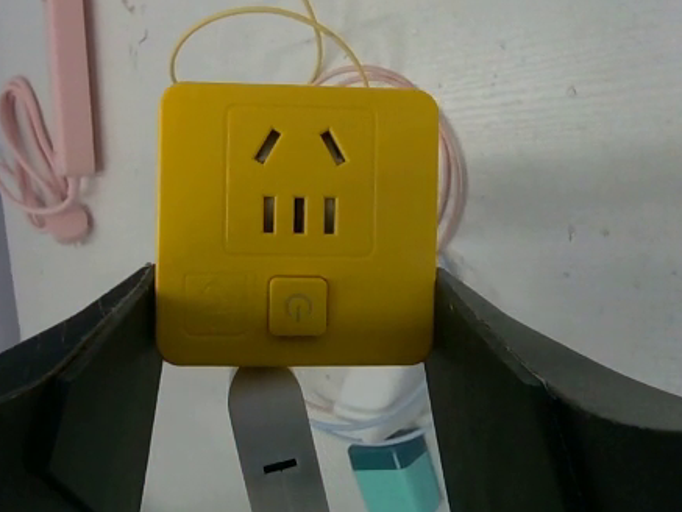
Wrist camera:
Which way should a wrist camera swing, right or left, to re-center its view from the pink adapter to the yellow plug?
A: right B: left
A
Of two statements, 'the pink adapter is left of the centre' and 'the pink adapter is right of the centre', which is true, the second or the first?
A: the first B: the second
A
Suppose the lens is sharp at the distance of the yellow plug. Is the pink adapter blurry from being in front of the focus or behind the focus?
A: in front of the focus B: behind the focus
B
